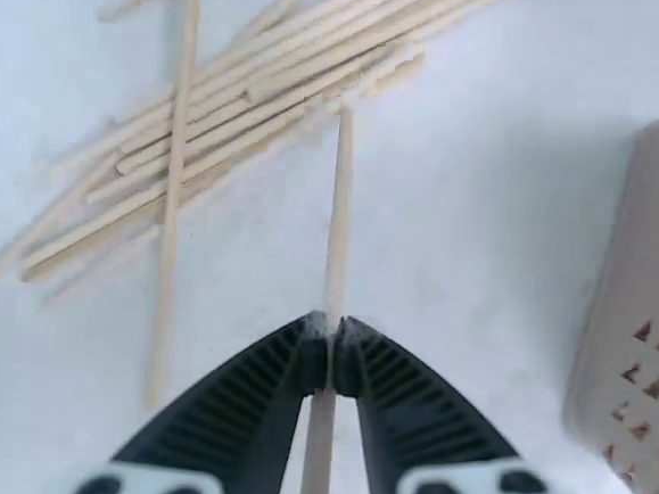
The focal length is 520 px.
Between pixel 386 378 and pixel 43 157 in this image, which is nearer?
pixel 386 378

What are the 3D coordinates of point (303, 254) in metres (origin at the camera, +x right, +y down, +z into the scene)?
(-0.012, 0.004, 0.246)

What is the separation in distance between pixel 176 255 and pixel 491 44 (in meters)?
0.172

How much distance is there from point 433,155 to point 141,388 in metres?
0.178

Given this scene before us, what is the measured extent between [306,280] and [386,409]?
152 mm

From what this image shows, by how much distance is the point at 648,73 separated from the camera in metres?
0.227

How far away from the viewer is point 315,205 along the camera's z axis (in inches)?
9.53

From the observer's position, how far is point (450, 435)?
0.089m

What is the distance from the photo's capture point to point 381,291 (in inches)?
9.86

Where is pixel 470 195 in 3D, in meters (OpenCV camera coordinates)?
(0.066, -0.024, 0.242)

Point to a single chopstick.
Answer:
(338, 221)

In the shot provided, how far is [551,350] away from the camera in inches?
9.90

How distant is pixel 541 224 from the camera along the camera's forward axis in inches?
9.49

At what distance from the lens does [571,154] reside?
235 millimetres

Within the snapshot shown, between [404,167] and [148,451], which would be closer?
[148,451]

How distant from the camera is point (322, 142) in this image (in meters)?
0.236

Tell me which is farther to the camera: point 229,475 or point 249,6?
point 249,6
